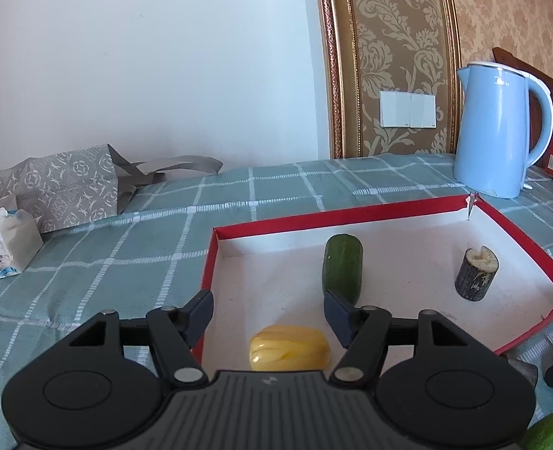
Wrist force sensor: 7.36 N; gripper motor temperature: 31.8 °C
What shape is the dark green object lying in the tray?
It is an elongated shape with rounded ends.
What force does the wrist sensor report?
7.36 N
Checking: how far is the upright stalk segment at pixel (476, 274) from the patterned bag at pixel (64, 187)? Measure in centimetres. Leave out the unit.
55.3
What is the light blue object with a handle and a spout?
A pitcher
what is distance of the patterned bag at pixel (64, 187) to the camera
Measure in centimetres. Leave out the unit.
35.2
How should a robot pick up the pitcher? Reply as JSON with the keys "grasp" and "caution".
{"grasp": "hold it by the handle", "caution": "keep it upright in case it holds liquid"}
